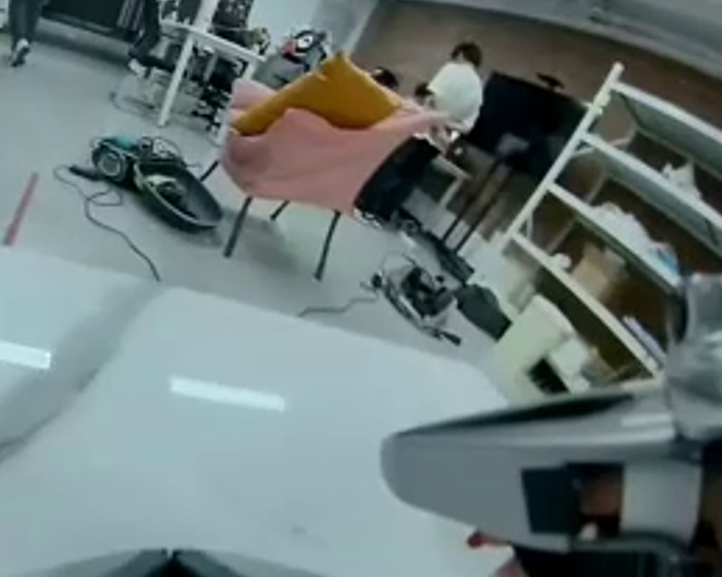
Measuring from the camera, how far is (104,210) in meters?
1.344

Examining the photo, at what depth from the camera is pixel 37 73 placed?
100.46 inches

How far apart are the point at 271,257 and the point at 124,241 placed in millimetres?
703

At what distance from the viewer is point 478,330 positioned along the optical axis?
114.70 inches

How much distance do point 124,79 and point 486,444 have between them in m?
4.949

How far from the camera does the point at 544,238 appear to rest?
368.4 centimetres

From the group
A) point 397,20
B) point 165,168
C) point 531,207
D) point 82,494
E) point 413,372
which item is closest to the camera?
point 82,494

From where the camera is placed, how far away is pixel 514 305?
345.5 cm

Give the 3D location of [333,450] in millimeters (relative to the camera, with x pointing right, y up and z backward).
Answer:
(-19, -147, -382)

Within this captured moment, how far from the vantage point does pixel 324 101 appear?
1.461m

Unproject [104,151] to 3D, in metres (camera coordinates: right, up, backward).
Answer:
(-1.054, 0.644, -1.581)

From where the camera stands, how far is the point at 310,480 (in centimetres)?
33.3

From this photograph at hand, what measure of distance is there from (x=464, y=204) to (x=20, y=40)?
162.91 inches

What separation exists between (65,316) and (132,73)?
5.313 meters

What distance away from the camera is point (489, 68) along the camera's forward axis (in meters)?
4.549

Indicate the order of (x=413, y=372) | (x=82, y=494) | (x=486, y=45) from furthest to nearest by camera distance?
(x=486, y=45) > (x=413, y=372) > (x=82, y=494)

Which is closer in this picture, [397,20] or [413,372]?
[413,372]

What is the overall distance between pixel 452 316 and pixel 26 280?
8.811 ft

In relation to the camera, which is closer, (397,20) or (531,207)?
(531,207)

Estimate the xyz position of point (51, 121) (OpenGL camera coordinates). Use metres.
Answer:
(-1.585, 1.010, -1.835)

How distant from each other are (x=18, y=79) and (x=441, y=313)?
3.203m

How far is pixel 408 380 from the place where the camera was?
0.591 meters

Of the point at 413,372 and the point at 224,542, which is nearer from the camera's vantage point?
the point at 224,542
